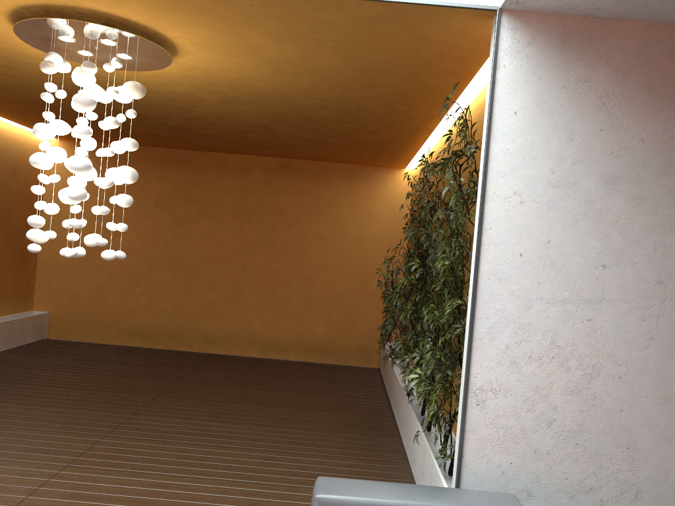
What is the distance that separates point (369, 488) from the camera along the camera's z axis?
8.35ft

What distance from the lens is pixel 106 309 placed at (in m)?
8.76

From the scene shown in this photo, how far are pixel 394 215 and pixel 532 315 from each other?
578 centimetres

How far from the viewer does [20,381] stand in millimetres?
6232

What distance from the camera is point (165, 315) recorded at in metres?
8.75

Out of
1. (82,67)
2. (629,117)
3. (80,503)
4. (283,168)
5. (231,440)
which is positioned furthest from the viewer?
(283,168)

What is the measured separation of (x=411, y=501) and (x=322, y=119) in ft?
13.9

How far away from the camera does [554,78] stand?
9.86ft

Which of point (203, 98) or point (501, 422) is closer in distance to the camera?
point (501, 422)

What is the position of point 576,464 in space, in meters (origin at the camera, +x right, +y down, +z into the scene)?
(1.23, 1.09, 3.01)

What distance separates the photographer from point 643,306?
301 centimetres

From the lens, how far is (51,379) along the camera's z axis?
21.1 feet

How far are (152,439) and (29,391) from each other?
6.22ft

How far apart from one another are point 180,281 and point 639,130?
7024 mm

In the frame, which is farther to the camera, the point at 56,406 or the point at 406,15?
the point at 56,406

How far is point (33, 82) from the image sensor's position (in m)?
5.42

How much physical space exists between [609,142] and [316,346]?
6.29 metres

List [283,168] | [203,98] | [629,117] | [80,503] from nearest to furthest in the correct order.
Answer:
[629,117] → [80,503] → [203,98] → [283,168]

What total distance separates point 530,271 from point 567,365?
0.52m

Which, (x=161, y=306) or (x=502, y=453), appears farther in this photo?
(x=161, y=306)

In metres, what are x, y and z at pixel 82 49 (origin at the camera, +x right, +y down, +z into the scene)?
(-1.77, -1.42, 4.06)

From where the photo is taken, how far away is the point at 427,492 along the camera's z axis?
2.55 meters

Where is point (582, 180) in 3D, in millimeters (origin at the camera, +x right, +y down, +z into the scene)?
(1259, -375, 3006)
